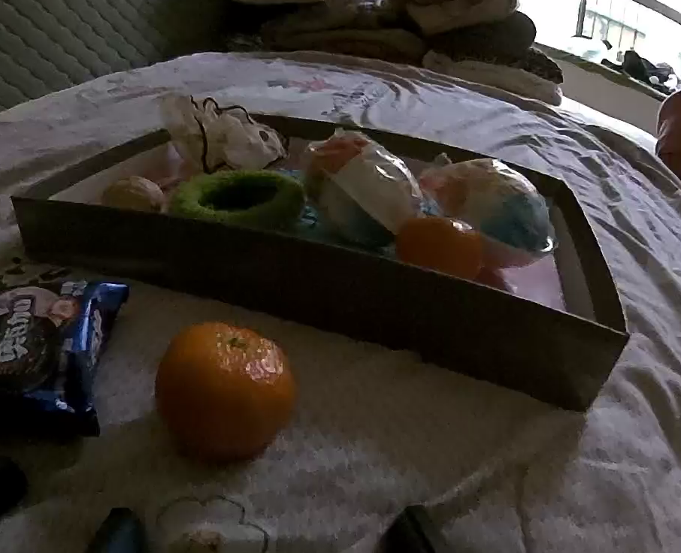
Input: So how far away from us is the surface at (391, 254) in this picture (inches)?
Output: 9.0
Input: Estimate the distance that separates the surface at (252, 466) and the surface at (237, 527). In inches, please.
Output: 0.8
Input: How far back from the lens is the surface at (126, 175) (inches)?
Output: 12.1
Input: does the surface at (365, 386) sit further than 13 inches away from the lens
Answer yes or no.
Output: no
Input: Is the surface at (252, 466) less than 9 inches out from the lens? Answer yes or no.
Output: yes
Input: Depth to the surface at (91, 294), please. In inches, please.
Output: 5.8
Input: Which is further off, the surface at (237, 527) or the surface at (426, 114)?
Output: surface at (426, 114)
